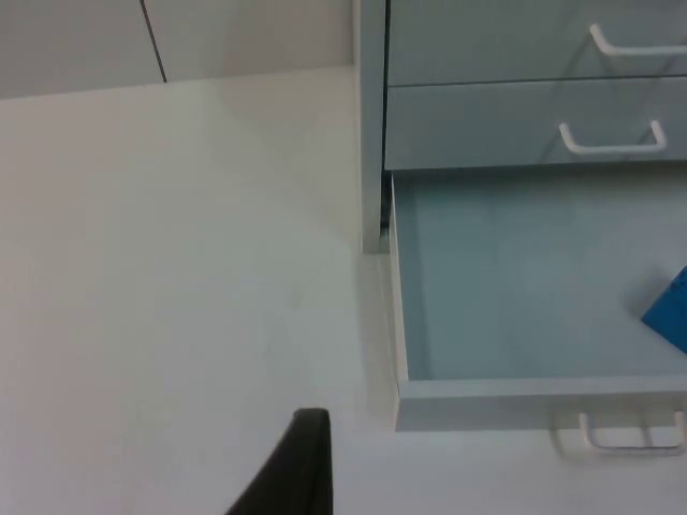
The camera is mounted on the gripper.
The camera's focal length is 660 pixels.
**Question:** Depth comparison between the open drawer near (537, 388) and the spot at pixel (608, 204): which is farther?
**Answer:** The spot at pixel (608, 204)

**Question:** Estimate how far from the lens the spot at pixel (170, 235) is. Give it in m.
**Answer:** 0.582 meters

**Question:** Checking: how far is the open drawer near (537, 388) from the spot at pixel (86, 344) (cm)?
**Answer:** 33.7 centimeters

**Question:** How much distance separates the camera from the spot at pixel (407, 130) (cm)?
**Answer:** 45.9 centimeters

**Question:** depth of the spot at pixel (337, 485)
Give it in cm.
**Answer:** 44.5 centimeters

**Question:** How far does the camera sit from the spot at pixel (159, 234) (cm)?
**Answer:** 58.3 centimeters

